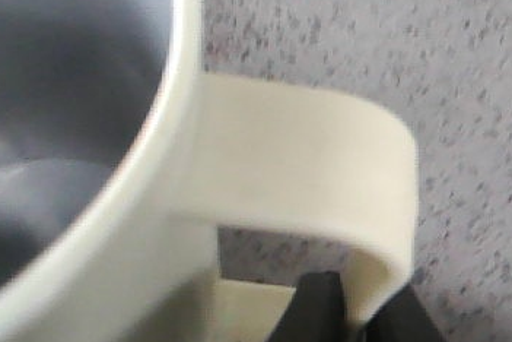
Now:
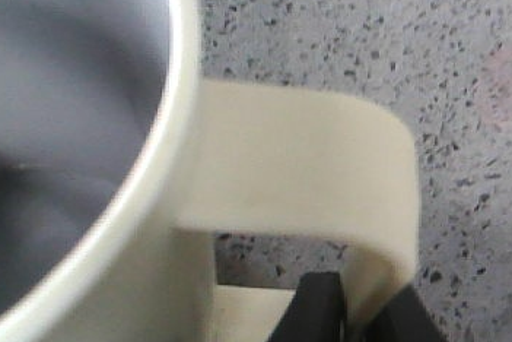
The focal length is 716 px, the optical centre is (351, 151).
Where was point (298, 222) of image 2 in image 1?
moved
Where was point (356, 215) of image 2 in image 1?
moved
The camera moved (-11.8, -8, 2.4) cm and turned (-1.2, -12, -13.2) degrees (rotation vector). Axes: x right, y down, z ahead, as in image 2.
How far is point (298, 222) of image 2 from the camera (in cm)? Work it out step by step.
Same point in image 1: it moved, so can't triangulate
Depth by eye ≈ 8.3 cm
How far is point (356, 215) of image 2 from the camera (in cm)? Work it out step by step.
Same point in image 1: it moved, so can't triangulate
Depth by eye ≈ 8.6 cm
